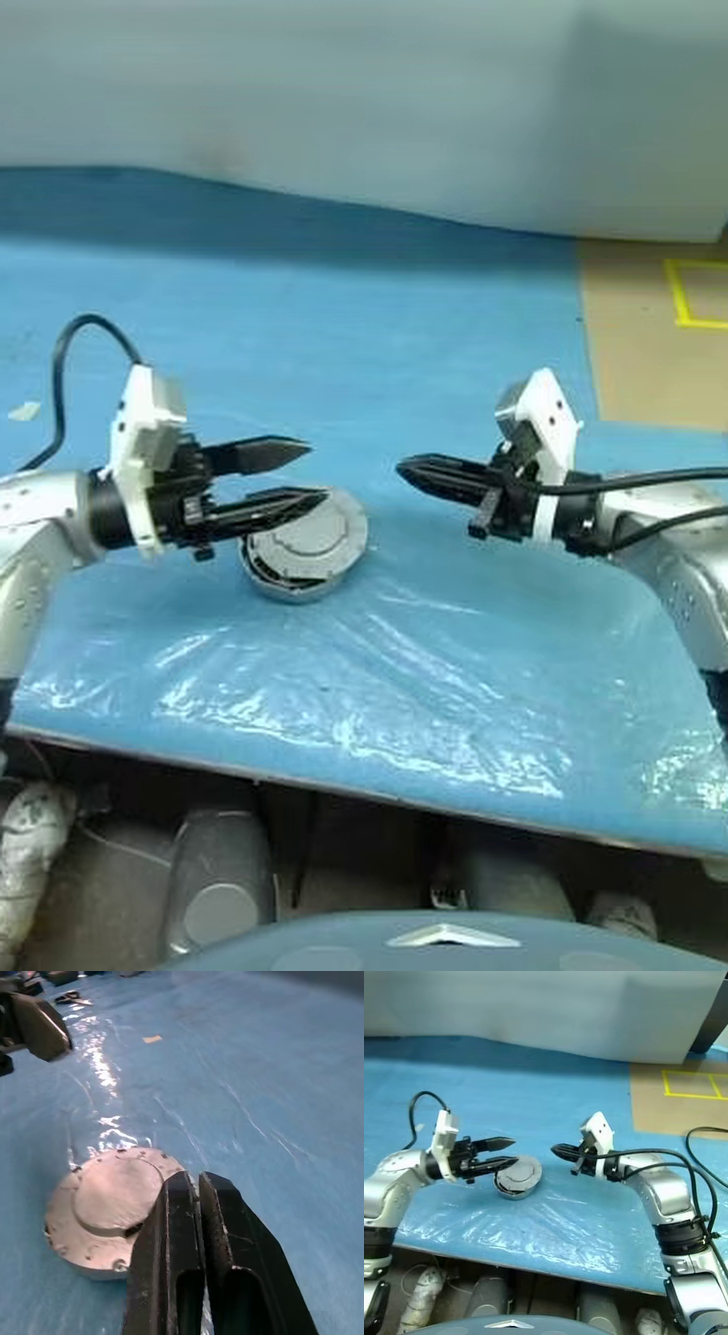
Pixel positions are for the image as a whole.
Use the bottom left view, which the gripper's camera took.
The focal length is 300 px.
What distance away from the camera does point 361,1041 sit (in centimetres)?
35.2

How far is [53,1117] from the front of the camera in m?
0.35

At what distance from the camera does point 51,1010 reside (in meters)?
0.14

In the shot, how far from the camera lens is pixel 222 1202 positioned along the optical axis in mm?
76

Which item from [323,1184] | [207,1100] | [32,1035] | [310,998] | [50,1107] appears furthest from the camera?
[310,998]

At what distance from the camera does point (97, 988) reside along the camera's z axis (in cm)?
77.8

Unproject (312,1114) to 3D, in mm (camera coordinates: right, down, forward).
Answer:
(114, -34, 272)

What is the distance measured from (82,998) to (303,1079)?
0.65 metres

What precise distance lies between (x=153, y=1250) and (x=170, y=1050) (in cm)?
39.1

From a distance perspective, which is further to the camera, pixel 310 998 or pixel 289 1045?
pixel 310 998

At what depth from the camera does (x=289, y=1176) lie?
0.744 ft

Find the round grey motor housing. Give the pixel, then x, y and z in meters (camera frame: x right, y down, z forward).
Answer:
(84, 1262), at (-0.055, 0.062, 0.164)

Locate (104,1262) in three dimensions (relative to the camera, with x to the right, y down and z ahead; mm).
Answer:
(-44, 61, 164)

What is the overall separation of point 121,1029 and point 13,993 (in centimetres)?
39.1

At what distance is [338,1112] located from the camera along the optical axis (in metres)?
0.27

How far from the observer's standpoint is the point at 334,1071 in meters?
0.31

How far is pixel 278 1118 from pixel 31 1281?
0.24 meters

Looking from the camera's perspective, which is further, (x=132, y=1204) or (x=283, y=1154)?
(x=283, y=1154)
